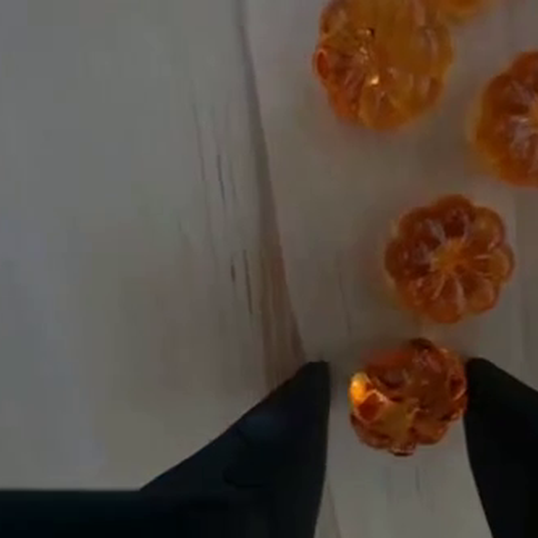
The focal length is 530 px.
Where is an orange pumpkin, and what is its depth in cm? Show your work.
Position in the image: (406, 393)
Edges: (353, 426), (464, 370)
Span in the image = √((464 − 353)² + (426 − 370)²) = 124 px
Actual span ≈ 2.2 cm
Depth = focal length × actual span / span in the image = 530 × 2.2 / 124 = 9.4 cm
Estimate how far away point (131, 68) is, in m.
0.094
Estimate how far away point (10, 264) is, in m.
0.101
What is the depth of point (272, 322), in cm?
10.4
